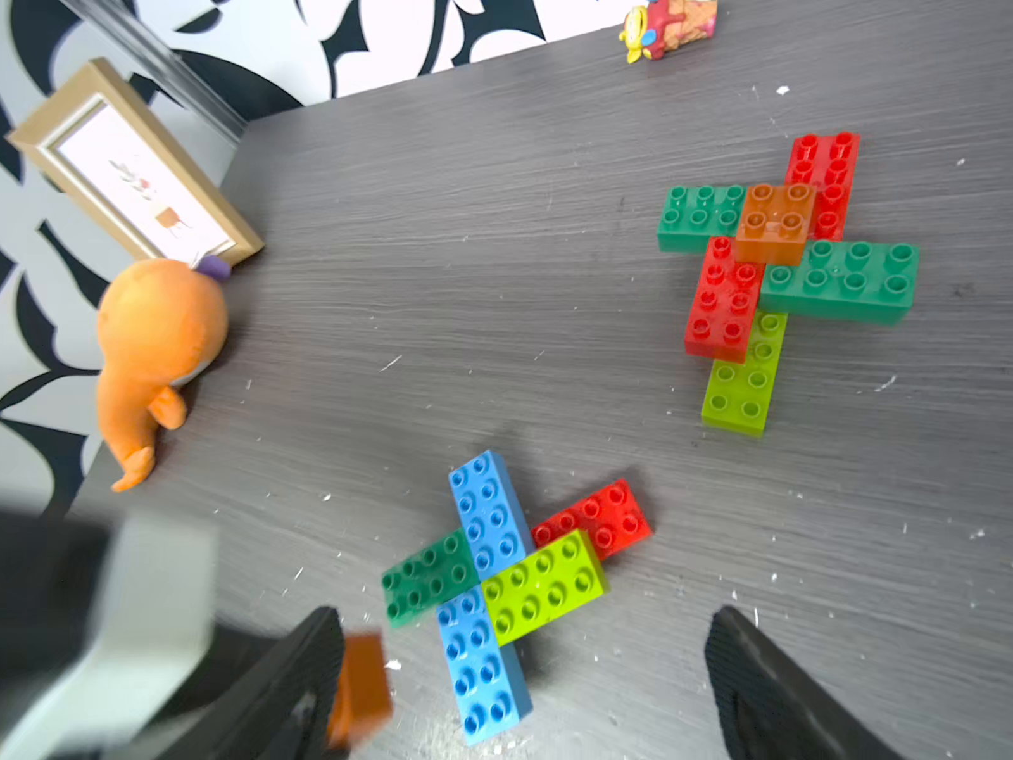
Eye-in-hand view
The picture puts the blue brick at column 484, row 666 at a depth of 22.2cm.
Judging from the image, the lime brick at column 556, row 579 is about 6.6cm long.
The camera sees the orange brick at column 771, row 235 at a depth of 21.9cm.
